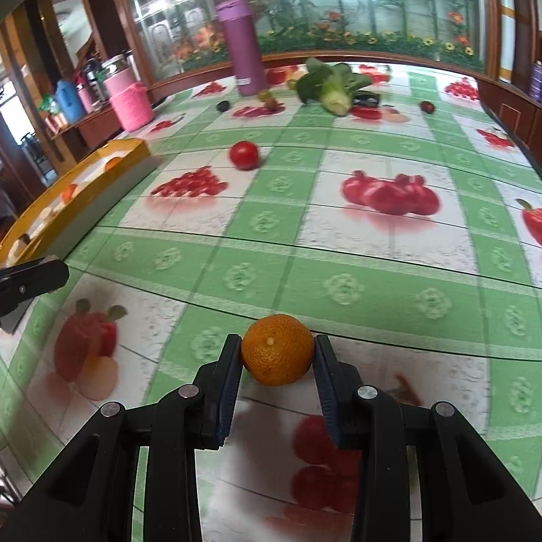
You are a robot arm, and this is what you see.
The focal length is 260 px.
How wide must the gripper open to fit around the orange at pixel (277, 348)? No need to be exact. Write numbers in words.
Three centimetres.
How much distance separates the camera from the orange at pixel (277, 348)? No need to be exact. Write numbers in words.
Ten centimetres.
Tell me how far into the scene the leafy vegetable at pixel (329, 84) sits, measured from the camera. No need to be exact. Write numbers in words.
Thirty centimetres.
